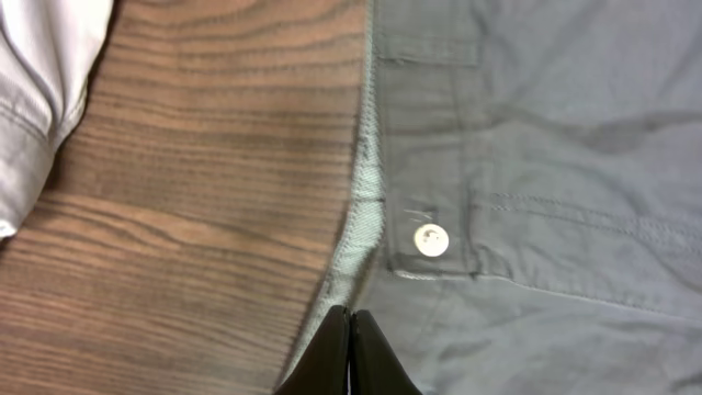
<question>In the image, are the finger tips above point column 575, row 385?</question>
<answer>Yes.</answer>
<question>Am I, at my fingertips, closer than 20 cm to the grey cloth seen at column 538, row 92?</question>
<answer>Yes.</answer>
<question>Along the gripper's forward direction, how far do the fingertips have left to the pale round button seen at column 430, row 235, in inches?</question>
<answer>3 in in the pointing direction.</answer>
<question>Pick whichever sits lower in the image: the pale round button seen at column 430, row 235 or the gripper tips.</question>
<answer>In the image, the gripper tips appear lower than the pale round button seen at column 430, row 235.</answer>
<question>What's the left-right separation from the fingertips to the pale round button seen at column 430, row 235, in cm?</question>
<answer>4 cm to the right, more or less.</answer>
